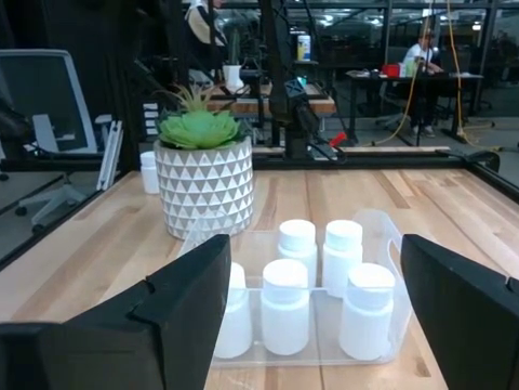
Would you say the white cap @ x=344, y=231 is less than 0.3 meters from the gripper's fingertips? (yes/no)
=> yes
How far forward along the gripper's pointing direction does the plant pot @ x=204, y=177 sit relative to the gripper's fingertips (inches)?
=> 13 inches
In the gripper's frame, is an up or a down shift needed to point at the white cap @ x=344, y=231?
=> down
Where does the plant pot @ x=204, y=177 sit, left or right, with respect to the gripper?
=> left
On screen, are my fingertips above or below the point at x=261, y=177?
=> below
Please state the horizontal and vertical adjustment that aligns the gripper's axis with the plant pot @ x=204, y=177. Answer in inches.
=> left: 5 inches, down: 3 inches
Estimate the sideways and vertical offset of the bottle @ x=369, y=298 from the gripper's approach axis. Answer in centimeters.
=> right: 4 centimeters, down: 10 centimeters
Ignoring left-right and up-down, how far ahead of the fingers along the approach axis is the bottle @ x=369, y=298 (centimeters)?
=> 11 centimeters
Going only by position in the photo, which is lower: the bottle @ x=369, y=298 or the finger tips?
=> the bottle @ x=369, y=298
